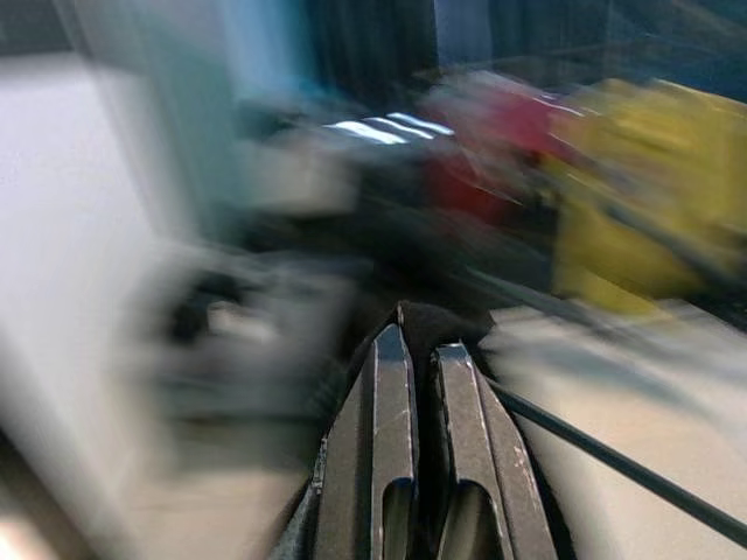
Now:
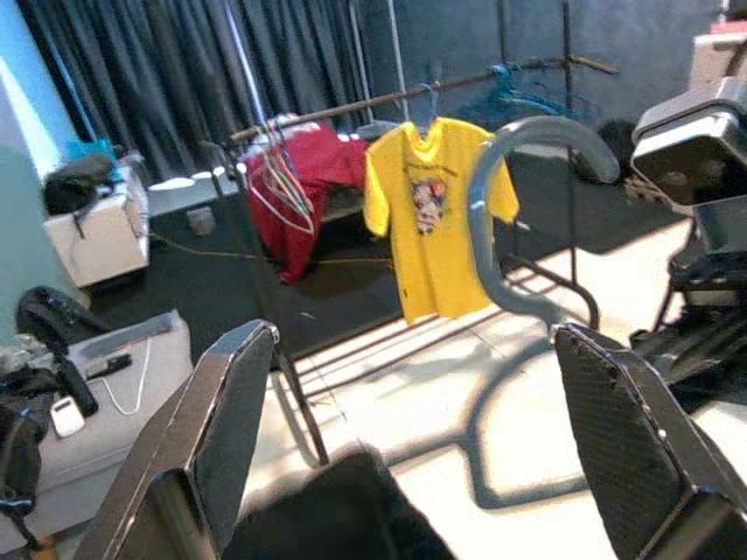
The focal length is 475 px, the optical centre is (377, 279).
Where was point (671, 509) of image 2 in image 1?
on the gripper
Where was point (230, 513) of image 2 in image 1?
on the gripper
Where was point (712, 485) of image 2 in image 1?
on the gripper
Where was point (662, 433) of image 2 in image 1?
on the gripper
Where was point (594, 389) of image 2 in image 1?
on the gripper
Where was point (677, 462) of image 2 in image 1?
on the gripper
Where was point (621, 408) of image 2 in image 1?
on the gripper
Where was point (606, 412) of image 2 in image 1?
on the gripper
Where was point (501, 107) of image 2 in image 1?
out of view
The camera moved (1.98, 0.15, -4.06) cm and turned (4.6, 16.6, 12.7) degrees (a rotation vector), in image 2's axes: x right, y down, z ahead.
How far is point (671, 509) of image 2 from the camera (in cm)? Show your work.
Same point in image 1: it moves with the camera, so can't triangulate
Depth ≈ 6.9 cm
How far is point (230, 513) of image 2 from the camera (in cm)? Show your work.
Same point in image 1: it moves with the camera, so can't triangulate
Depth ≈ 8.3 cm
